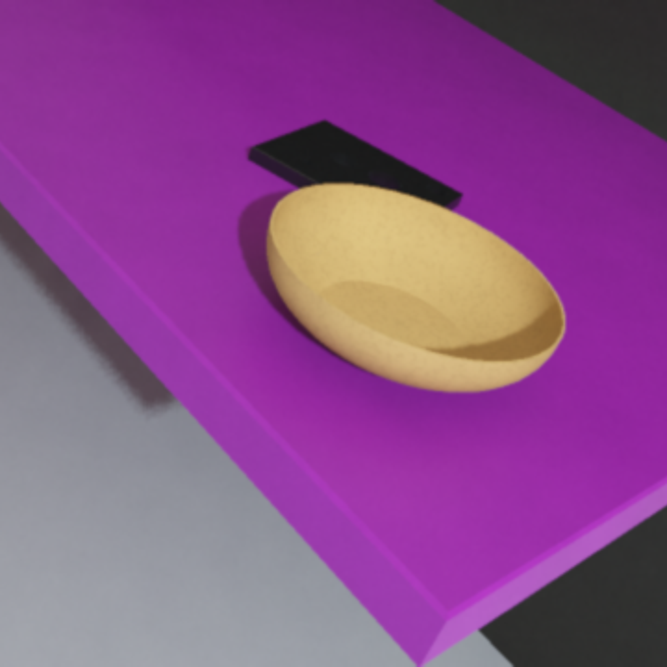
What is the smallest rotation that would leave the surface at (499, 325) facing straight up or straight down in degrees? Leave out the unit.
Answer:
36
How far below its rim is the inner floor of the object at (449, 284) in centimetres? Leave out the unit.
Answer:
3.7
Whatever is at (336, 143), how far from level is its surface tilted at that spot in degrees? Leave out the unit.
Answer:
0
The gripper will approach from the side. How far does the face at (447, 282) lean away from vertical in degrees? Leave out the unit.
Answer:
56
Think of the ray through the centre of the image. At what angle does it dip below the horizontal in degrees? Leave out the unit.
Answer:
32
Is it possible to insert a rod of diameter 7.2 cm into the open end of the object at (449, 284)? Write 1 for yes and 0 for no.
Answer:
1
